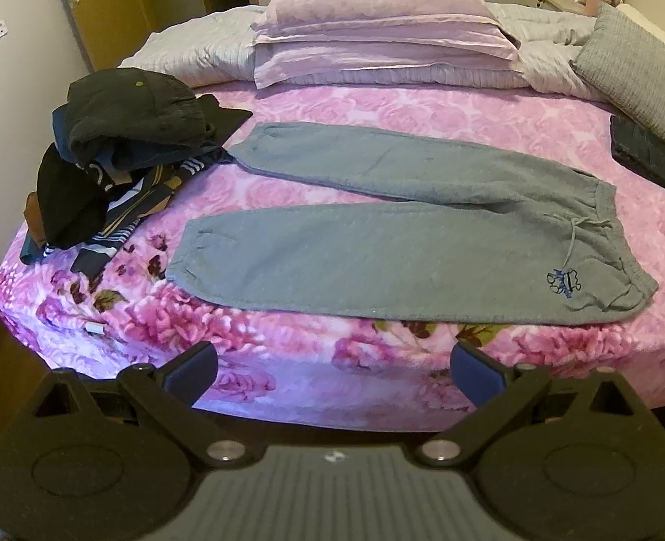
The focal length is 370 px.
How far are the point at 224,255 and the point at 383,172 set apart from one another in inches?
13.98

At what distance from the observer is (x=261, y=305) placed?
550mm

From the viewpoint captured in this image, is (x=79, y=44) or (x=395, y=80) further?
(x=79, y=44)

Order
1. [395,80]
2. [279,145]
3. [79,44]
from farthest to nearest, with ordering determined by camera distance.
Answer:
[79,44] > [395,80] > [279,145]

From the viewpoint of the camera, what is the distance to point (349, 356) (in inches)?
19.73

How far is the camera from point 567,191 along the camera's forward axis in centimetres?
63.5

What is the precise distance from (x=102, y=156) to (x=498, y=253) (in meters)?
0.708

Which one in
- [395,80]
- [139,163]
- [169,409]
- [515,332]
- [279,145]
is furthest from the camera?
[395,80]

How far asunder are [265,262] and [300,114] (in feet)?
1.605

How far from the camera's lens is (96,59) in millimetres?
1635

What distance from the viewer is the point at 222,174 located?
775 mm

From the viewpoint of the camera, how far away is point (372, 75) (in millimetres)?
941

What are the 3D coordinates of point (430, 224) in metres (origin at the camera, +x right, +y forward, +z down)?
(0.166, 0.616, -0.079)

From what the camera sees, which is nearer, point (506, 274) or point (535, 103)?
point (506, 274)

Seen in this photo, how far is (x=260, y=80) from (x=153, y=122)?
0.459 m

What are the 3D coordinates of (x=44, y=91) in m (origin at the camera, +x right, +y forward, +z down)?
(-1.507, 1.333, -0.925)

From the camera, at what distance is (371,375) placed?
509 millimetres

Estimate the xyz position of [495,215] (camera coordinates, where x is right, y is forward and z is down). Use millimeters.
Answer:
(291, 614, -98)

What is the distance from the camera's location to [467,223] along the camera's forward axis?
0.610 metres

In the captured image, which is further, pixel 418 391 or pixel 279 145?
pixel 279 145

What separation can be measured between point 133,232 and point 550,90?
1.239 metres

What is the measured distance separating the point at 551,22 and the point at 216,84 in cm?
136.1

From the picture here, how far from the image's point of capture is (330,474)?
0.187 feet
